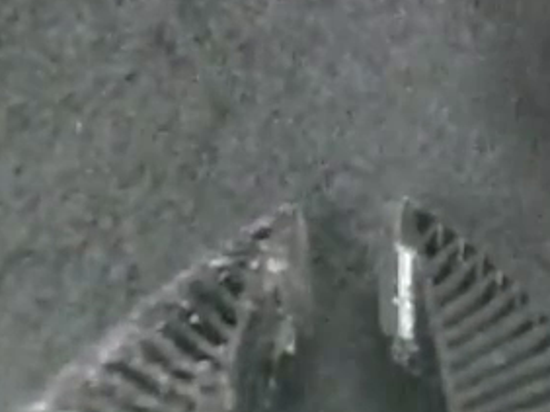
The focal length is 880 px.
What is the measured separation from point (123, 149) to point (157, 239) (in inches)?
0.58

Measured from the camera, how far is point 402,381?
14.8 centimetres

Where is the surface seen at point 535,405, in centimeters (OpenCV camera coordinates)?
(2.9, 2.2, 9.7)

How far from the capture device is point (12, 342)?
13.9 centimetres

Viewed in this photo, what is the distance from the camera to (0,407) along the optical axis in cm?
13.9

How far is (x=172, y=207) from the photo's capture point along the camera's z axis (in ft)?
0.46

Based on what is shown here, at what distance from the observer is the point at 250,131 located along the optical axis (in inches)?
5.55

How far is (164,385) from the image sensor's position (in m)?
0.10

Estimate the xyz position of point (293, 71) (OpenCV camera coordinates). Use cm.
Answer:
(0.3, -2.2, 14.1)

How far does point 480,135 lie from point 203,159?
0.05 metres

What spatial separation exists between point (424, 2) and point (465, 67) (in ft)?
0.04

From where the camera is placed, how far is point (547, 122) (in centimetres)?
14.8

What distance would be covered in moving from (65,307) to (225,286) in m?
0.03

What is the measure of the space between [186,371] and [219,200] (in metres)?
0.04

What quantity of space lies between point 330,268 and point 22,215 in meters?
0.05

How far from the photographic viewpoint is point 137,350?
108 mm

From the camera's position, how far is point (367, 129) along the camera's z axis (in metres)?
0.14

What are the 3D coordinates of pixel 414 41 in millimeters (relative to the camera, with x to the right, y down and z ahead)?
(23, -27, 144)
